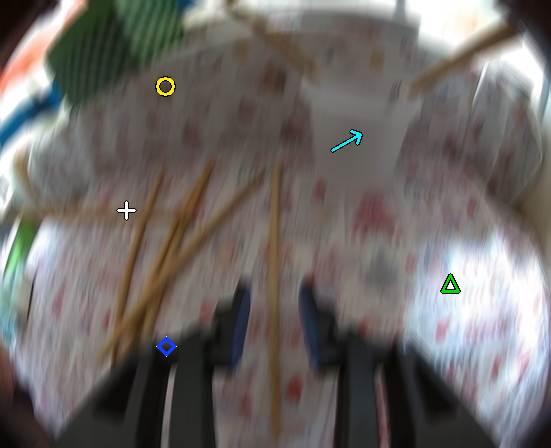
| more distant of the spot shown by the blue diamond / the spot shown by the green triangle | the spot shown by the green triangle |
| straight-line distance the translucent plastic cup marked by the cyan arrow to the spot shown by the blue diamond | 163mm |
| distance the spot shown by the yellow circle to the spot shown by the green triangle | 349mm |
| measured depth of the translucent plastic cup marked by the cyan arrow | 126mm |
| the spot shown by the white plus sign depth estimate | 220mm |
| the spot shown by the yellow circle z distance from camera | 179mm |
